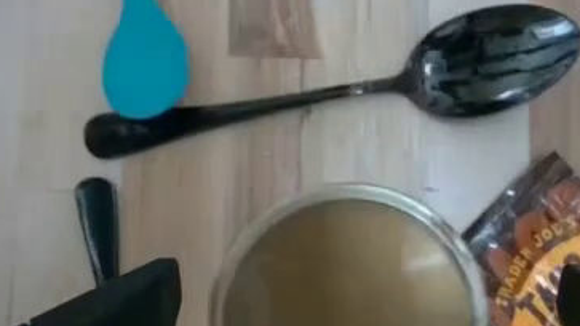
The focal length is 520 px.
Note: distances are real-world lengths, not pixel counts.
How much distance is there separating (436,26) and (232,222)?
120 mm

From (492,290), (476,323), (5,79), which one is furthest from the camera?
(5,79)

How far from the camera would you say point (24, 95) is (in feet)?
0.768

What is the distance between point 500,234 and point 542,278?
0.026 meters

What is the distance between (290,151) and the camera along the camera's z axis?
225mm

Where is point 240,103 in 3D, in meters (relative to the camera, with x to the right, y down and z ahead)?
(-0.021, -0.025, 0.227)

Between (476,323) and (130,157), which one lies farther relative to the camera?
(130,157)

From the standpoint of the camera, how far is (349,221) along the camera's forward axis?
11.0cm

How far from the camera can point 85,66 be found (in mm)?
234

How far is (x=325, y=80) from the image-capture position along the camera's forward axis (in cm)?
22.8

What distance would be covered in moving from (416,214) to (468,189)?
0.120 metres

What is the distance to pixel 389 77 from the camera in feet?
0.745

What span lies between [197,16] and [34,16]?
0.234 ft

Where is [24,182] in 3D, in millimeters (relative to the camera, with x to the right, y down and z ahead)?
(-113, 9, 229)

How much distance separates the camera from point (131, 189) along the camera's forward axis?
22.7 centimetres

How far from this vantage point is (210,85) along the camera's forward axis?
0.756 ft

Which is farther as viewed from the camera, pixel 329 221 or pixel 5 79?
pixel 5 79

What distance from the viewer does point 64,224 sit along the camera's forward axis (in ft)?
0.741

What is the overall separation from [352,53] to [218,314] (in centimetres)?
15.0

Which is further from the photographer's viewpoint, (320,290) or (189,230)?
(189,230)

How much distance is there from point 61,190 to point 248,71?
3.74 inches

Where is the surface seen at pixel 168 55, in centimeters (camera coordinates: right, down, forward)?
(-5.1, -4.5, 22.5)

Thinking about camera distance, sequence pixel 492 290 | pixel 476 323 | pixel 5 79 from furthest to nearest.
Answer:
pixel 5 79 > pixel 492 290 > pixel 476 323
